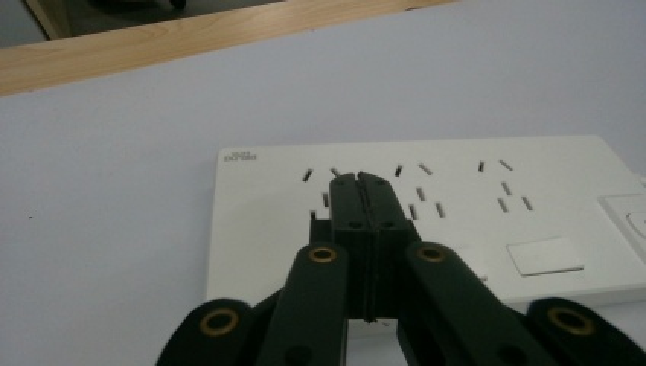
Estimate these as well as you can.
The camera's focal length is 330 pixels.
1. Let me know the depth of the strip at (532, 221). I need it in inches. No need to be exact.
Roughly 6 in.
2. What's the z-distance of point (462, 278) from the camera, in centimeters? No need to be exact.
Roughly 6 cm.
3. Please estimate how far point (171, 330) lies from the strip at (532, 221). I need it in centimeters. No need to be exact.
Roughly 16 cm.
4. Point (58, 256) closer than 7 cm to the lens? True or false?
False.
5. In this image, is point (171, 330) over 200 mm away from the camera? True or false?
False.
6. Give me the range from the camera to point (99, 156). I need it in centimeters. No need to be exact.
Roughly 18 cm.
